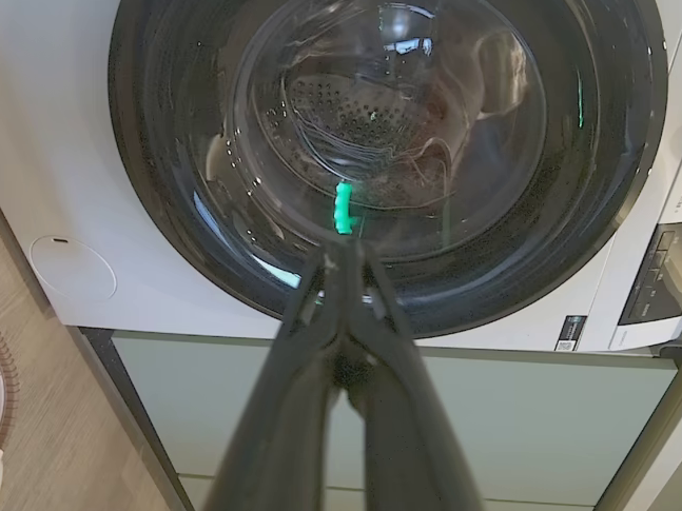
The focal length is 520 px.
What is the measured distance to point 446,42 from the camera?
0.422 meters

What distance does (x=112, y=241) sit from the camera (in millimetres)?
611

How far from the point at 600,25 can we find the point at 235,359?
610mm

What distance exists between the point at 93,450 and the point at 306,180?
65.8 centimetres

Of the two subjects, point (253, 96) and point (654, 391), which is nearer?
point (253, 96)

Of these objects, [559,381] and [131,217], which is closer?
[131,217]

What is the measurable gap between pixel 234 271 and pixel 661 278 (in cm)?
45.4

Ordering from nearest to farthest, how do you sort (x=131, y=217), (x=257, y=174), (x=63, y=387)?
(x=257, y=174) → (x=131, y=217) → (x=63, y=387)

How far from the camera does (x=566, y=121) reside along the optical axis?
431mm

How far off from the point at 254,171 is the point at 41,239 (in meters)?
0.304

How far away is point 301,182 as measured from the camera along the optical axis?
53.4 centimetres

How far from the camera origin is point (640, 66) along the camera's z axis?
1.202ft

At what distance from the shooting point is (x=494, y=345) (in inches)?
25.66

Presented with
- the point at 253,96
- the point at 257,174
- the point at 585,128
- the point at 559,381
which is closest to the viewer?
the point at 585,128

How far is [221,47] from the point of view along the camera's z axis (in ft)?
1.406

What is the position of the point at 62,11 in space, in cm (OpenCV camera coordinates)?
(-24.4, -21.3, 43.2)

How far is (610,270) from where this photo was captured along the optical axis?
0.542m

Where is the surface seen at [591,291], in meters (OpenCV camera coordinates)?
(0.274, 0.039, 0.565)

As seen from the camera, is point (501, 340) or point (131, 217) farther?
point (501, 340)

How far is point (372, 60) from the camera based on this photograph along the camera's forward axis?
446mm

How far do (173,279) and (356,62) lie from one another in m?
0.350

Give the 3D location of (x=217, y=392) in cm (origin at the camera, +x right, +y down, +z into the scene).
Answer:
(-18.7, 20.6, 82.2)

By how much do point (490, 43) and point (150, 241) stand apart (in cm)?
42.3
